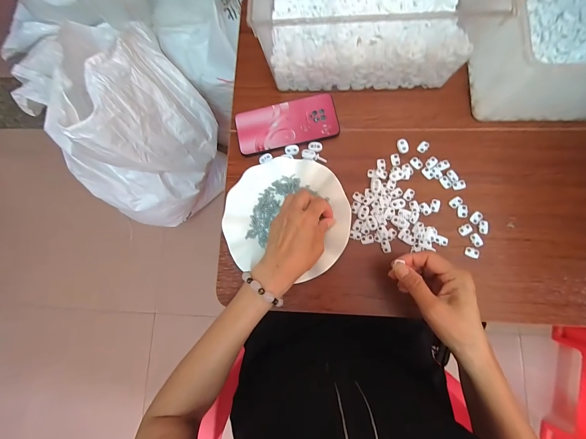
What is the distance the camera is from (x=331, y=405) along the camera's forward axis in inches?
17.28

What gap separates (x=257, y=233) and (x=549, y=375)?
1005 mm

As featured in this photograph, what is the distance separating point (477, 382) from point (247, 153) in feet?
1.382

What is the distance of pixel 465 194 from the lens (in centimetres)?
39.9

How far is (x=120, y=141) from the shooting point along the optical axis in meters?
0.526

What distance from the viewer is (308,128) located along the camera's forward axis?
0.429 m

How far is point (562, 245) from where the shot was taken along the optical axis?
37.5 cm

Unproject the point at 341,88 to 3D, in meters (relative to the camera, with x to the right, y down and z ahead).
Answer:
(0.081, -0.219, 0.442)

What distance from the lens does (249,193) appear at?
0.414 m

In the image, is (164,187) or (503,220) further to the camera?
(164,187)

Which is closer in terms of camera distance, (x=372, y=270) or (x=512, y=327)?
(x=372, y=270)

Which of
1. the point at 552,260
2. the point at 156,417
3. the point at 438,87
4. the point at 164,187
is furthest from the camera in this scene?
the point at 164,187

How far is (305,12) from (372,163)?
26.1cm

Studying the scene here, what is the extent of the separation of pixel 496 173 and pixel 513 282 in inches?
6.37

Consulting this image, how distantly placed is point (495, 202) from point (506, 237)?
54 millimetres

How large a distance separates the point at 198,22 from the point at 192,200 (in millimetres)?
486

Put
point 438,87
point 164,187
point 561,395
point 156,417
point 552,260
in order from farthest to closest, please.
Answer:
point 561,395
point 164,187
point 438,87
point 552,260
point 156,417

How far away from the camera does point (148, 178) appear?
0.661 meters

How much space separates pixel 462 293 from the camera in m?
0.287

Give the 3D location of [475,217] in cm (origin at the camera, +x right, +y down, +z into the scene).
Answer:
(26.8, -0.3, 39.0)

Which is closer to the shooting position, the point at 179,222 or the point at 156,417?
the point at 156,417

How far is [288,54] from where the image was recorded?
403 millimetres

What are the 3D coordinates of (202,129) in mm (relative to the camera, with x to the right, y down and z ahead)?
(-230, -229, 671)
